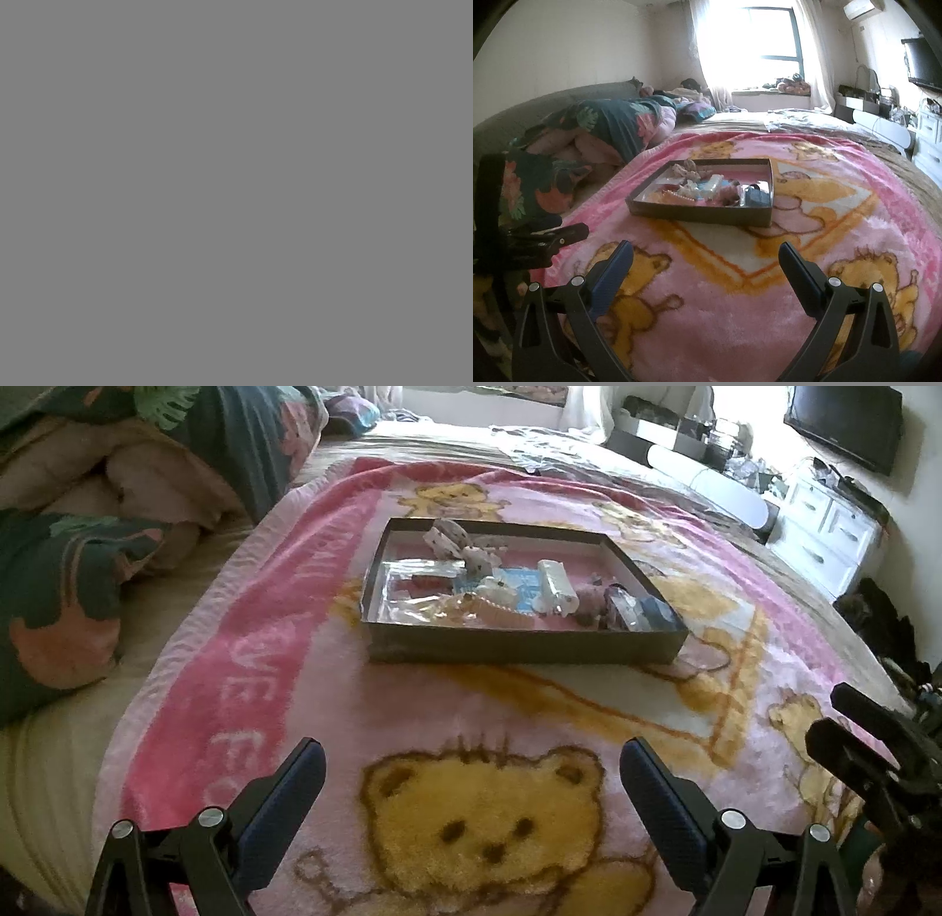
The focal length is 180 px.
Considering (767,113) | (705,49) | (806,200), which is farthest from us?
(705,49)

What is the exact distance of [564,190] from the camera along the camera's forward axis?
1.442 feet

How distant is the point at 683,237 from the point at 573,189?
464mm

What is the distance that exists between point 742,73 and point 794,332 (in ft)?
10.792

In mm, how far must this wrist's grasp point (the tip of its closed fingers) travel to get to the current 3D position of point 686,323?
115

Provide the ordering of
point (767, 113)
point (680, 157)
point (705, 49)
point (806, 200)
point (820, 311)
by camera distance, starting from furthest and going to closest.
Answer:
point (705, 49) → point (767, 113) → point (680, 157) → point (806, 200) → point (820, 311)

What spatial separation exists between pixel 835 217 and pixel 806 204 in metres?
0.069

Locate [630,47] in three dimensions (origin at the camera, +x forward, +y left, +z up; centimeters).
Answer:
(177.1, 107.3, 209.0)

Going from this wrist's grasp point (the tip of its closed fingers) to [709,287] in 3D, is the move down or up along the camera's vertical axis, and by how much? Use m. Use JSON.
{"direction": "down", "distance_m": 0.078}

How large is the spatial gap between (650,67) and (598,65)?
1088 mm

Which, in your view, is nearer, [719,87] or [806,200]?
[806,200]

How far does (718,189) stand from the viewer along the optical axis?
36.3cm

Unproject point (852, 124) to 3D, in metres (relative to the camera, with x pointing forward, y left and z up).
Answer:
(0.971, -1.137, 0.528)

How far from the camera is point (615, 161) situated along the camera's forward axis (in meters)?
0.688

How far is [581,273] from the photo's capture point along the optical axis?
23.0cm

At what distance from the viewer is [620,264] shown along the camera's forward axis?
0.094 meters

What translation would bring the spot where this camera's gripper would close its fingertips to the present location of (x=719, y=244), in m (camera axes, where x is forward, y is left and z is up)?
(0.139, -0.021, -0.042)

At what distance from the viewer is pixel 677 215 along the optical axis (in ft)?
1.088

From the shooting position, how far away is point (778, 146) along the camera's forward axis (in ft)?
2.076

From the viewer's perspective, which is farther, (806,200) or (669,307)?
(806,200)

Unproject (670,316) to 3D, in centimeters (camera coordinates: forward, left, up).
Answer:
(17.0, 4.1, -14.2)

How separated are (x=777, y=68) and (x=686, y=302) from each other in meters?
3.491

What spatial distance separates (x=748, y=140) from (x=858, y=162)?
460 mm

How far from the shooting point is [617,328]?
15.8cm

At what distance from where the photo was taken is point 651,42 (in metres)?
2.162

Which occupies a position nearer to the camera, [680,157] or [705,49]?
[680,157]

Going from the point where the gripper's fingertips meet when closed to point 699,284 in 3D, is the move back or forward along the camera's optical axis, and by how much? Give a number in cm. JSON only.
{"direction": "forward", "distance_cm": 7.5}
